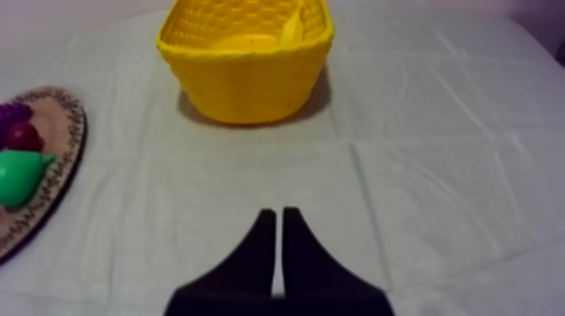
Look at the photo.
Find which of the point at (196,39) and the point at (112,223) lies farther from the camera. The point at (196,39).
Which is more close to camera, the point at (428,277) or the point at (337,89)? The point at (428,277).
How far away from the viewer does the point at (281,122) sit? 35.6 cm.
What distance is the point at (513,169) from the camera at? 32.1 cm.
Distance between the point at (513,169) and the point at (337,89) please 23.8 cm.
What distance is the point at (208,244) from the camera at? 26.4 cm.
